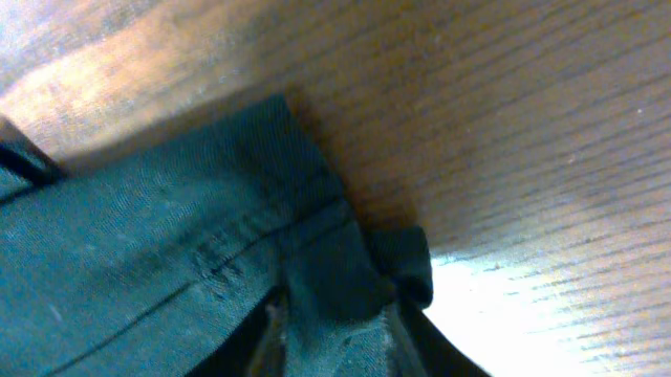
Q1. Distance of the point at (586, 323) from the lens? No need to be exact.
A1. I'd estimate 0.10 m.

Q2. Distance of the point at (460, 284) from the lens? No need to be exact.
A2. I'd estimate 0.10 m.

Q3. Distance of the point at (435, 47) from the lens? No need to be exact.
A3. I'd estimate 0.08 m.

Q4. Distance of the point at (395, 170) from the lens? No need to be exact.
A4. I'd estimate 0.09 m.

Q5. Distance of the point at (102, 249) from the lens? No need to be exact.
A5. I'd estimate 0.10 m.

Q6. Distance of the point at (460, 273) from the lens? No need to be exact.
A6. I'd estimate 0.10 m.

